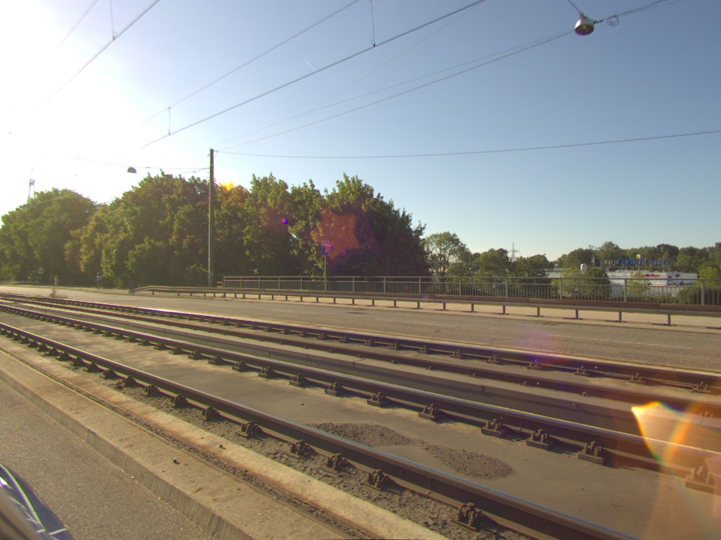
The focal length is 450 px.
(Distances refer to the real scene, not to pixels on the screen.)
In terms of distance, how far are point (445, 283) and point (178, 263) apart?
29.3 meters

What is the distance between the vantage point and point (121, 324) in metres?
12.2

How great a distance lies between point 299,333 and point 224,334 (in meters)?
1.73

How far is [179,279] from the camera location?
142 feet

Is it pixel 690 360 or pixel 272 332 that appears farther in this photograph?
pixel 272 332

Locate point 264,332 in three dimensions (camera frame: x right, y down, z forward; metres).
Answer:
(-2.40, 1.54, 11.44)

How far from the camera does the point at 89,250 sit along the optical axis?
2521 inches

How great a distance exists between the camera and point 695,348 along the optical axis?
352 inches

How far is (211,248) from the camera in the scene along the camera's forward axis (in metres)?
39.3

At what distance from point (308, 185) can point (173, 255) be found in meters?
17.2

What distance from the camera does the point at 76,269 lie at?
67.1m

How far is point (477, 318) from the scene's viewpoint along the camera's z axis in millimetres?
15933

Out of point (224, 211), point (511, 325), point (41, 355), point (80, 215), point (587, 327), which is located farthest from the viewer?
point (80, 215)

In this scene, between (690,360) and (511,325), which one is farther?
(511,325)

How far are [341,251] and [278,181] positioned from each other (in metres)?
17.4

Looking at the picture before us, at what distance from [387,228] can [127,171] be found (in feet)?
56.6

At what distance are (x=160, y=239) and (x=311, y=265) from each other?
22.4 meters

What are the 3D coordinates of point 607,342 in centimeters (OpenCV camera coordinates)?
(559, 159, 996)

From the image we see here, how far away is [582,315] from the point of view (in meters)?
15.7

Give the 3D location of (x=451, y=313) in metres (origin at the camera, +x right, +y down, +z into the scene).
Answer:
(3.61, 1.67, 17.61)

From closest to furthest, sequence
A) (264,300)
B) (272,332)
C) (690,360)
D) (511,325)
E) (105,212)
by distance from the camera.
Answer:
1. (690,360)
2. (272,332)
3. (511,325)
4. (264,300)
5. (105,212)

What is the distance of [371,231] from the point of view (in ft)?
99.7
